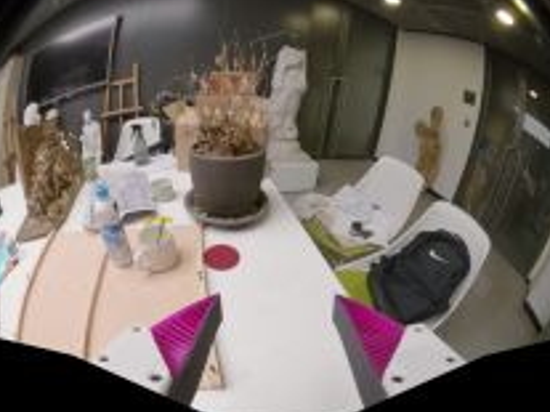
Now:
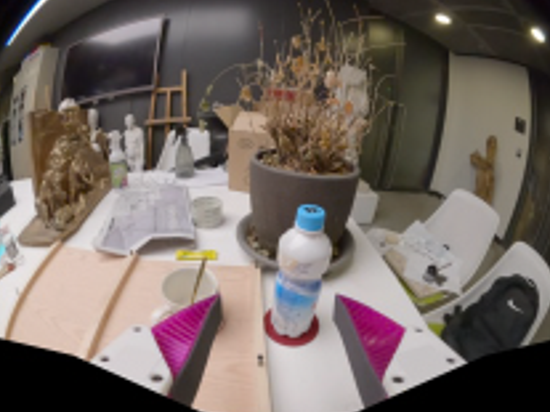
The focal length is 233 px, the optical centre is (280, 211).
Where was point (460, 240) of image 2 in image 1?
[388, 200]
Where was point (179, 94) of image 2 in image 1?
[131, 86]
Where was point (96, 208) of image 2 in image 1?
[77, 199]
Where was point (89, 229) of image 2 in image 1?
[75, 216]
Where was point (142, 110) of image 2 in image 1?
[97, 104]
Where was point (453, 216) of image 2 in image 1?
[379, 180]
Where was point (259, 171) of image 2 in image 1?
[193, 158]
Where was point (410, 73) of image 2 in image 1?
[354, 49]
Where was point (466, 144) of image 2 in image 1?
[411, 114]
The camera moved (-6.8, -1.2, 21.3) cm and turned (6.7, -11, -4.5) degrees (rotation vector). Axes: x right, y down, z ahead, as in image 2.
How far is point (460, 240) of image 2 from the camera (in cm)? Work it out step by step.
In image 1: (388, 200)
Lens distortion: too large to triangulate
Depth by eye ≈ 93.0 cm
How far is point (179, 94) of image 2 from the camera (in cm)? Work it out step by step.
In image 1: (131, 86)
Lens distortion: too large to triangulate
Depth by eye ≈ 205.1 cm
